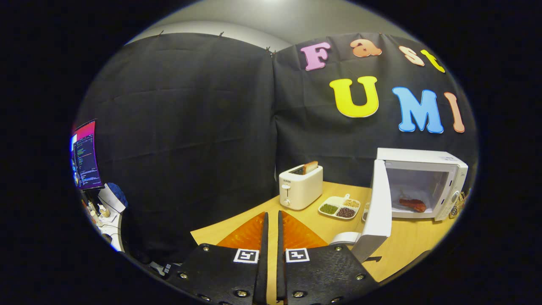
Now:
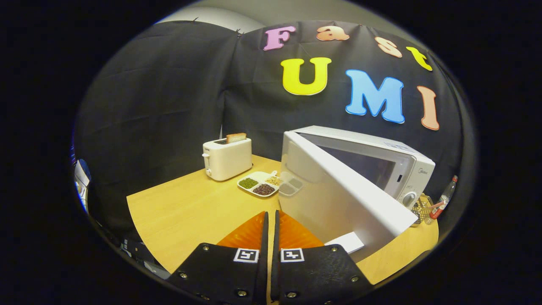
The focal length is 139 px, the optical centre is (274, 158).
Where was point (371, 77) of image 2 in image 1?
[412, 92]
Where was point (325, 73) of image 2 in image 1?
[375, 93]
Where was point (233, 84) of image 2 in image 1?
[283, 109]
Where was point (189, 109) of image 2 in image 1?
[244, 135]
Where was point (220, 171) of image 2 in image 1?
[301, 201]
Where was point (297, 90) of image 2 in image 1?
[353, 112]
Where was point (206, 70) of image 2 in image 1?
[254, 94]
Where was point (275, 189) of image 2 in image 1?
[355, 211]
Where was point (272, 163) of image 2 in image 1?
[339, 186]
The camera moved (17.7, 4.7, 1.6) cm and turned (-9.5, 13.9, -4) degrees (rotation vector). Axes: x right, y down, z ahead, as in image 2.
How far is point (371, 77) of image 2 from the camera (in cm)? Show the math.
Match in image 1: (412, 92)
Lens distortion: too large to triangulate
Depth by eye ≈ 46.7 cm
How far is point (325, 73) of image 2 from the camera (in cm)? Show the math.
Match in image 1: (375, 93)
Lens distortion: too large to triangulate
Depth by eye ≈ 59.5 cm
